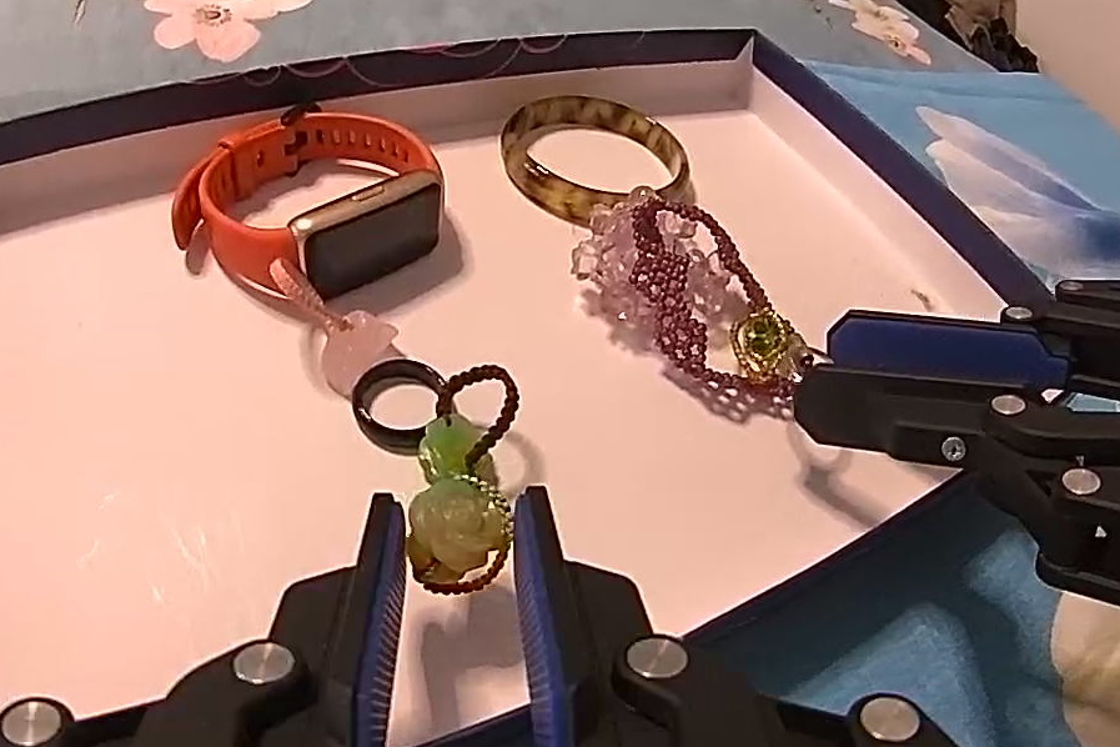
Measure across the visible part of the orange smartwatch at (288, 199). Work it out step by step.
Real span ≈ 7.1 cm
Endpoints: (176, 192), (443, 210)
Span in pixels = √((443 - 176)² + (210 - 192)²) = 268 px
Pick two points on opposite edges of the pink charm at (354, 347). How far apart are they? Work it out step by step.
Real span ≈ 1.9 cm
Endpoints: (323, 375), (385, 320)
Span in pixels = √((385 - 323)² + (375 - 320)²) = 83 px
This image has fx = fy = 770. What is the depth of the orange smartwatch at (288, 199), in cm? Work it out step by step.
Depth = focal length · real span / span in pixels = 770 · 7.1 / 268 = 20.4 cm
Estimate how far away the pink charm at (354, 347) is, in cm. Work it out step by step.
Depth = focal length · real span / span in pixels = 770 · 1.9 / 83 = 17.6 cm
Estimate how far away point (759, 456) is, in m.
0.172
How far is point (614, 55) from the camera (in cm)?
26.0
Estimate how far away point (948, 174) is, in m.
0.279
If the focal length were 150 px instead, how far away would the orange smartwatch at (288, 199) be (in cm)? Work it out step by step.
Depth = focal length · real span / span in pixels = 150 · 7.1 / 268 = 4.0 cm
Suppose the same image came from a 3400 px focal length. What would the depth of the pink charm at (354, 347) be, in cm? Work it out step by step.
Depth = focal length · real span / span in pixels = 3400 · 1.9 / 83 = 77.8 cm
